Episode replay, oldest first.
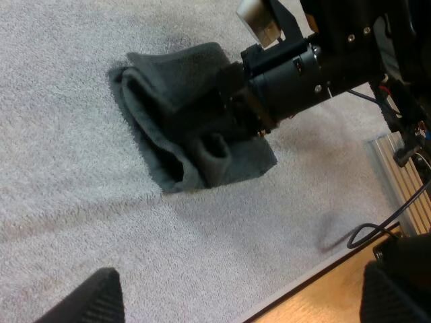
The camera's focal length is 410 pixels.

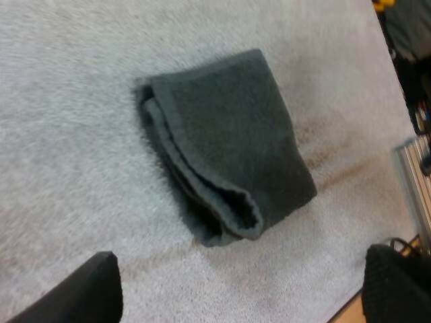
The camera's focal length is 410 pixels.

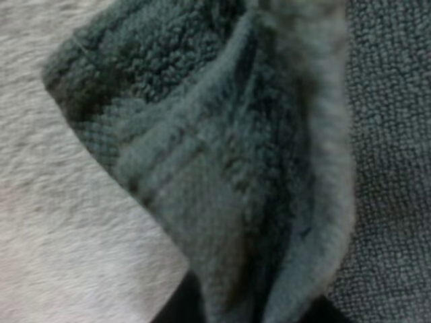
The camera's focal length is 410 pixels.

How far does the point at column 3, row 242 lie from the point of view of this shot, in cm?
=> 16.3
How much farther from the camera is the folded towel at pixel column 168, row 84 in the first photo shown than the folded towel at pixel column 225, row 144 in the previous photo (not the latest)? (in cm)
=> 6.6
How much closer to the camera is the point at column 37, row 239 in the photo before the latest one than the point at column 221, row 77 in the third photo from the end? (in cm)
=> 6.0
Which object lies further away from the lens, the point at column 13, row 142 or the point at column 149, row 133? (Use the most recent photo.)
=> point at column 13, row 142
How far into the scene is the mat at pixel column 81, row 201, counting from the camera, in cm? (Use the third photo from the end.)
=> 34.6
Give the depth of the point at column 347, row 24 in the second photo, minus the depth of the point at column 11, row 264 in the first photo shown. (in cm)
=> 29.3
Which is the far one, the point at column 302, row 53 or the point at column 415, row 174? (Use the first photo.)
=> point at column 415, row 174
